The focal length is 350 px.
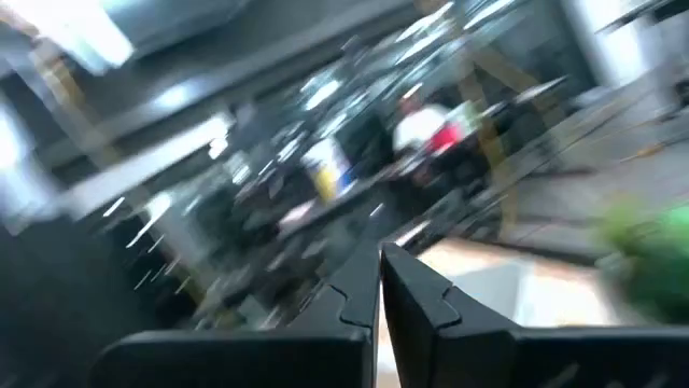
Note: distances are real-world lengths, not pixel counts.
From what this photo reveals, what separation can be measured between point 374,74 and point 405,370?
336.7cm

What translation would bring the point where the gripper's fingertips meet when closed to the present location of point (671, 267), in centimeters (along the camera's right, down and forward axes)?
(16.1, 2.0, 7.4)

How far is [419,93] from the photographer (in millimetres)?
3277

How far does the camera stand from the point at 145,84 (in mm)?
2753

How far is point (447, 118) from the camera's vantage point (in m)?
3.297

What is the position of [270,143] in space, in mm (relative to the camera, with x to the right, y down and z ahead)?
(-680, -446, 2999)

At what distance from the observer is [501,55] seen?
3.437 meters

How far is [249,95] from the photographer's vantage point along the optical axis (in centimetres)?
297.7

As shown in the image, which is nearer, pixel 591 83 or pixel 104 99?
pixel 104 99

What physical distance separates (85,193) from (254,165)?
4.155 feet

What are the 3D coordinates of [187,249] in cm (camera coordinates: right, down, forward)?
(-130.8, 43.5, 279.7)

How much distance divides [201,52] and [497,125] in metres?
2.775

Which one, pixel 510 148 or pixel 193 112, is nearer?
pixel 193 112

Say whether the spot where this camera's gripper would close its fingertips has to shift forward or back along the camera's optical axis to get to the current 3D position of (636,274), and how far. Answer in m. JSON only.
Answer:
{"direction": "forward", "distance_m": 0.086}

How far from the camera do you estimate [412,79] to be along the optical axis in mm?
3274

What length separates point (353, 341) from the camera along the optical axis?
0.034m

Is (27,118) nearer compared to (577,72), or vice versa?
(27,118)

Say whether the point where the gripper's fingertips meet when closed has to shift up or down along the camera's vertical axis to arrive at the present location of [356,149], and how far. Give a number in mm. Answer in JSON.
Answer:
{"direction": "up", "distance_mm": 437}

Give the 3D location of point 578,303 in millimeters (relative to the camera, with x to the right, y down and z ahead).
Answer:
(290, 136, 435)

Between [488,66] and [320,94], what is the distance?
1.680 meters

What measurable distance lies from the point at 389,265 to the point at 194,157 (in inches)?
120.18

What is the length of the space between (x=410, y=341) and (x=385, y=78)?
11.079ft

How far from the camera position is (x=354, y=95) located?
10.449ft

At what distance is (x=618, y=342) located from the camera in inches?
1.36

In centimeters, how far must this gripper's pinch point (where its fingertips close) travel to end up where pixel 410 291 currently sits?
3.7
